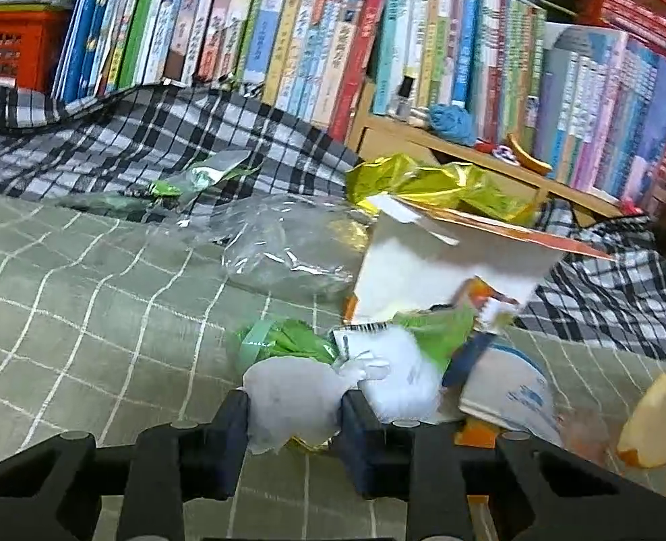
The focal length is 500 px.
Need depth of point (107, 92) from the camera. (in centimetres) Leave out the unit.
52.5
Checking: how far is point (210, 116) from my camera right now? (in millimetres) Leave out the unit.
523
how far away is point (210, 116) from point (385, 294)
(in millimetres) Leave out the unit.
334
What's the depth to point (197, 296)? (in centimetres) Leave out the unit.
28.1
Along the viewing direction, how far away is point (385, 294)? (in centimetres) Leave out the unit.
29.4
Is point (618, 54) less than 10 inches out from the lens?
No
